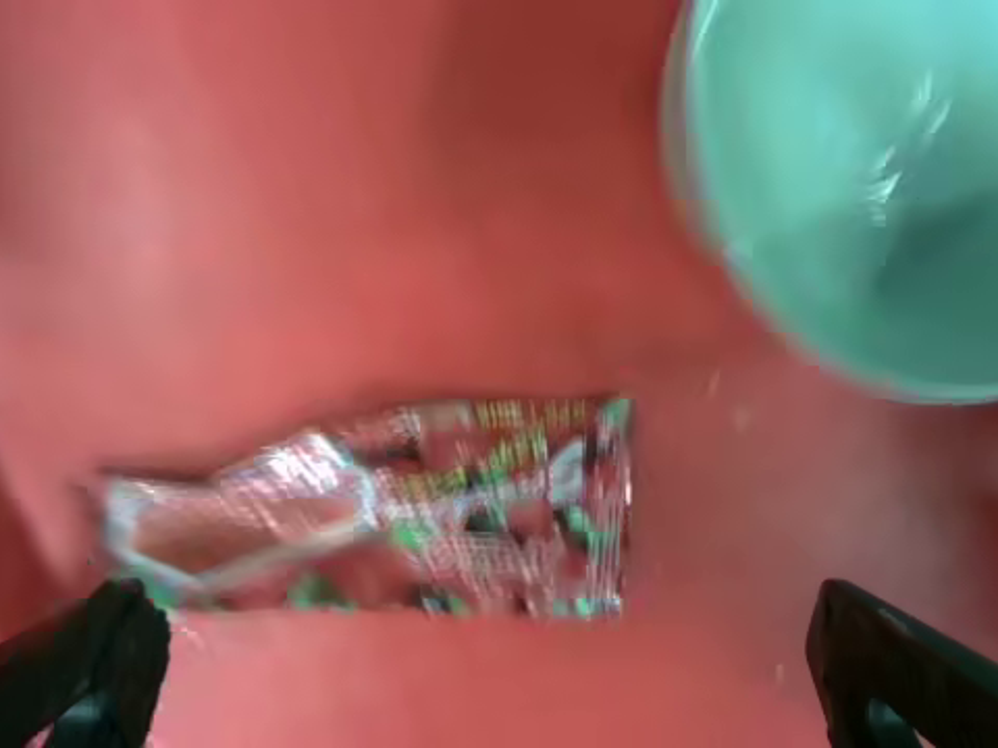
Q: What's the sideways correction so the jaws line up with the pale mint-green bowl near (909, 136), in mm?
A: 105 millimetres to the right.
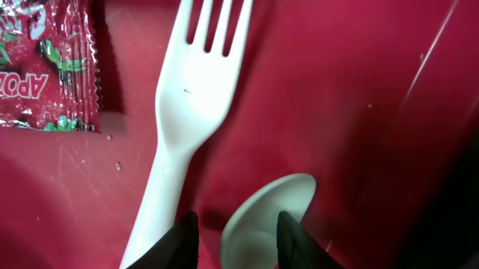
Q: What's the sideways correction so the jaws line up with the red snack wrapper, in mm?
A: 64 millimetres to the left.
